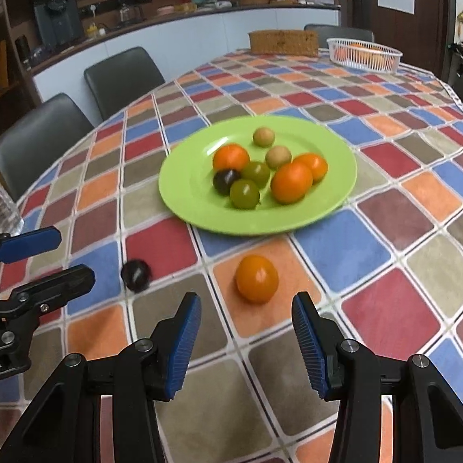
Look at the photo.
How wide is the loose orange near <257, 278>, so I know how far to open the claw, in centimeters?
3.1 centimeters
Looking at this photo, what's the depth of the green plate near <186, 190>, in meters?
0.250 meters
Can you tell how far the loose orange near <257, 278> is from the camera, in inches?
6.5 inches
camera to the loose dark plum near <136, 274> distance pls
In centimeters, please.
18.4 centimeters
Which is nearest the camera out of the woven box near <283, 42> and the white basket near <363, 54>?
The white basket
